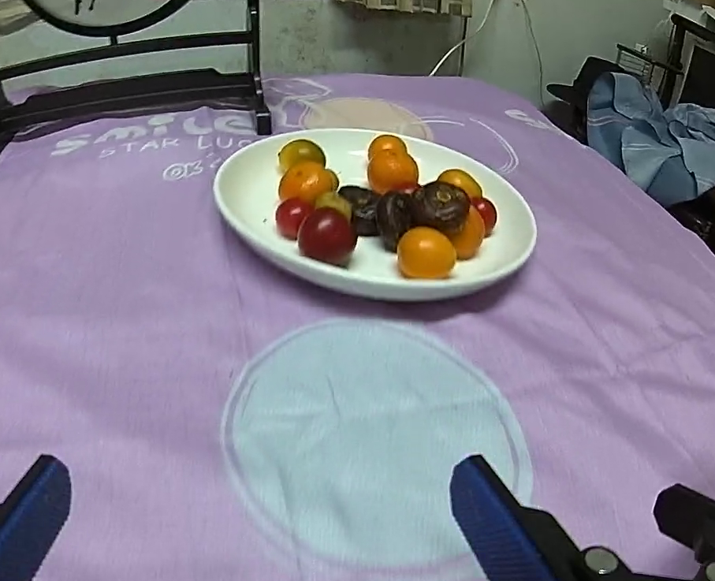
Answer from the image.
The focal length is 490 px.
depth of the surface at (671, 397) ... 0.276 m
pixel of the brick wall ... not found
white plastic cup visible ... nope
pixel of the white plate ... (504, 270)
